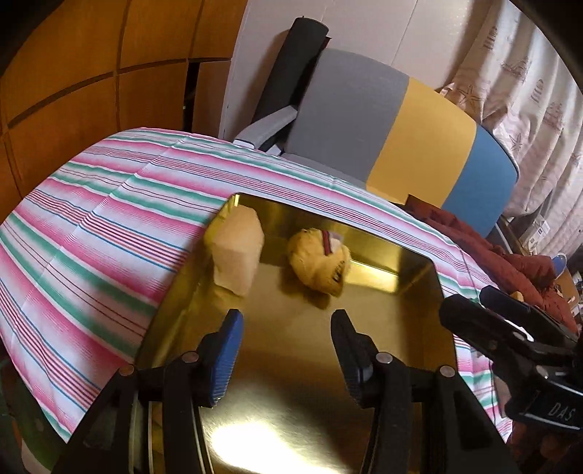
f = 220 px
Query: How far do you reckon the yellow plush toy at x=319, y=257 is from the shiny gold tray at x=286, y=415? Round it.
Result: 15 centimeters
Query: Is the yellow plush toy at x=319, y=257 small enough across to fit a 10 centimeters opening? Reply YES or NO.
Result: YES
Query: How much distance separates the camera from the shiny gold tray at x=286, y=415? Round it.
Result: 16 centimeters
